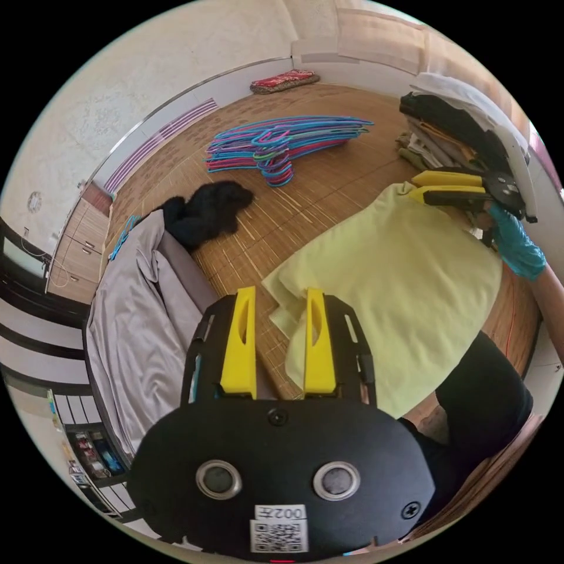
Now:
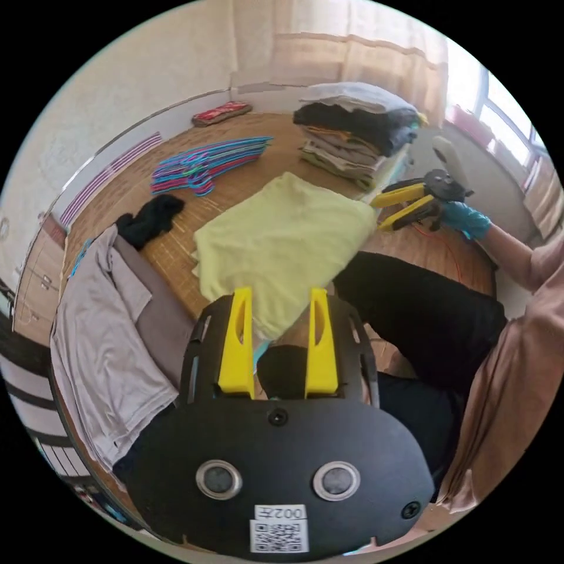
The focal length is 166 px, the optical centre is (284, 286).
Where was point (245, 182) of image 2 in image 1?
[335, 177]
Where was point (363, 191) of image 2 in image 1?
[471, 225]
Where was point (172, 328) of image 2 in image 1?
hidden
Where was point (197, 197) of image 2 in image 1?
[270, 187]
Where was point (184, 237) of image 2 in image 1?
[254, 247]
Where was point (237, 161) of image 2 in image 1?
[322, 144]
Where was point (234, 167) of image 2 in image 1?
[317, 150]
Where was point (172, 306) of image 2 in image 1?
hidden
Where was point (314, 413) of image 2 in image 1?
on the gripper
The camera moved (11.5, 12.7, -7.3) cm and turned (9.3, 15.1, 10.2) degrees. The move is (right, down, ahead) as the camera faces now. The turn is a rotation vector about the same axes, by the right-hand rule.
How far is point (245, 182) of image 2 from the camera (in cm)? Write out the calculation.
Match in image 1: (335, 177)
Lens distortion: too large to triangulate
Depth ≈ 48.9 cm
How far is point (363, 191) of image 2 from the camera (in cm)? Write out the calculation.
Match in image 1: (471, 225)
Lens distortion: too large to triangulate
Depth ≈ 46.4 cm
